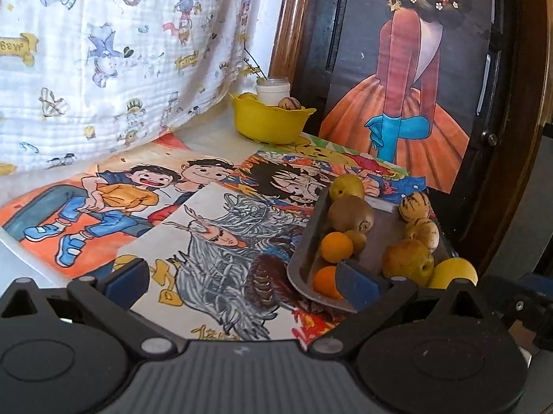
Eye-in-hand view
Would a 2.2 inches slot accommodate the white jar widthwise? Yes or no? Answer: No
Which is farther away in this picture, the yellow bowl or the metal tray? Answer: The yellow bowl is further.
